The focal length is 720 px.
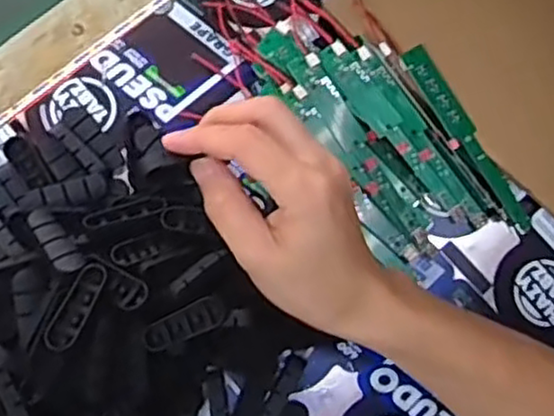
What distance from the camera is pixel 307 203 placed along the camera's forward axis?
0.347 metres

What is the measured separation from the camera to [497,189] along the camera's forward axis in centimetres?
46.8

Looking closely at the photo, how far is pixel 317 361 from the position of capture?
0.439 metres

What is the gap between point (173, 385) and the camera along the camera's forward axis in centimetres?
41.0

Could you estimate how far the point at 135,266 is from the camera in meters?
0.404

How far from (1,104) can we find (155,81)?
0.100 metres

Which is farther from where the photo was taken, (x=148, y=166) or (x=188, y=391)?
(x=188, y=391)

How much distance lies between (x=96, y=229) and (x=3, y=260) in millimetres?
54

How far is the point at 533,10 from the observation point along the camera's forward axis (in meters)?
0.527

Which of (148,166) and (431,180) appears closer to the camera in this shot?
(148,166)

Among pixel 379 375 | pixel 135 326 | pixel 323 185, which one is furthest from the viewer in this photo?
pixel 379 375

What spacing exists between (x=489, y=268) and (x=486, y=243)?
1.7 centimetres

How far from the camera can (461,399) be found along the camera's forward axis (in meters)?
0.415

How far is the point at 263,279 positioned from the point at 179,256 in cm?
6.7

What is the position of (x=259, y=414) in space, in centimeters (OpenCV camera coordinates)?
(-1.0, 12.3, 42.7)

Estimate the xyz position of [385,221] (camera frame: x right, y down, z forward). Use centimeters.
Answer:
(7.0, 0.8, 45.9)

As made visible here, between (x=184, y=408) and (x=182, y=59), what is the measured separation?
0.729 ft

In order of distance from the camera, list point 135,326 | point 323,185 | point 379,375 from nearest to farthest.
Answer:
point 323,185 → point 135,326 → point 379,375

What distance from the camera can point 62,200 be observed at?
0.423 metres

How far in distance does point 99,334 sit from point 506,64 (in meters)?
0.353

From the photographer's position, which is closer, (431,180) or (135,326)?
(135,326)

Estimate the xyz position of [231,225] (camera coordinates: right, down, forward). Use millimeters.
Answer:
(-23, 9, 365)

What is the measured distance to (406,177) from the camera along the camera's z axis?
0.469 meters
